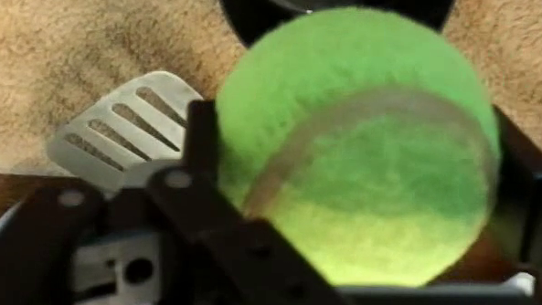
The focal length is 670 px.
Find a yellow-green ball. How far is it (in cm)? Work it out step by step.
Position in the image: (354, 83)
Endpoints: (252, 48), (477, 234)
Span in pixels = √((477 - 252)² + (234 - 48)²) = 292 px
True span ≈ 6.1 cm
Depth = focal length × true span / span in pixels = 670 × 6.1 / 292 = 14.0 cm
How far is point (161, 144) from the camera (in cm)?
28.0
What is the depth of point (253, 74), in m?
0.144
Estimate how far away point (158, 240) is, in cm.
11.5
